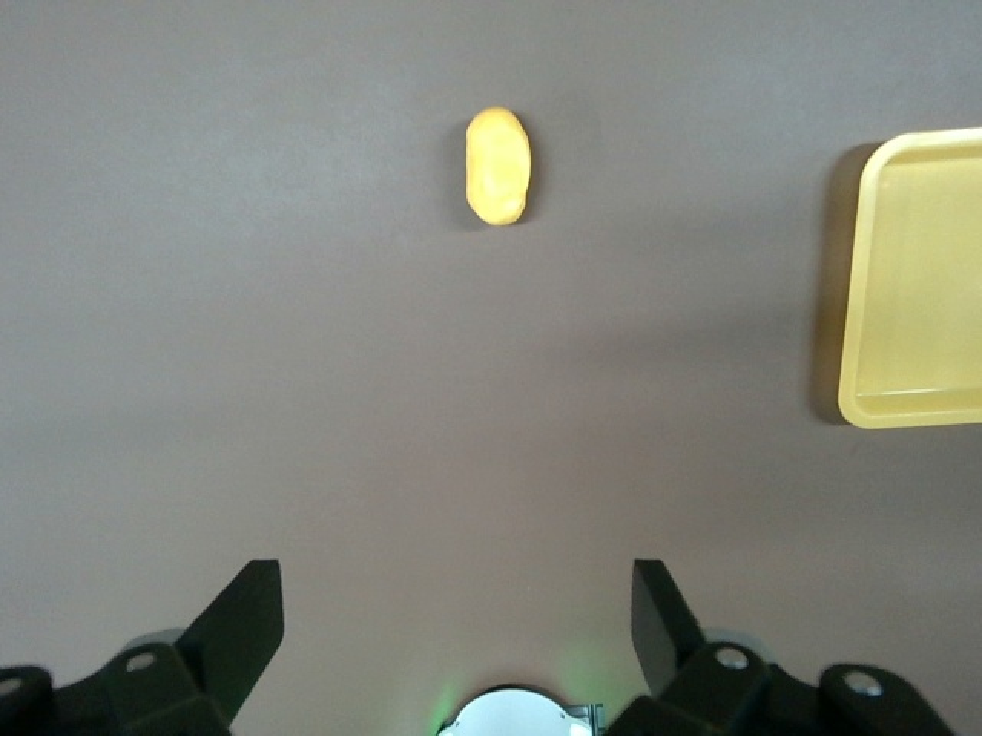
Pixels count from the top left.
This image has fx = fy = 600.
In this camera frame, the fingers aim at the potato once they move up.
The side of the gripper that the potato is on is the right.
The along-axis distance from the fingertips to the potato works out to 31.0 cm.
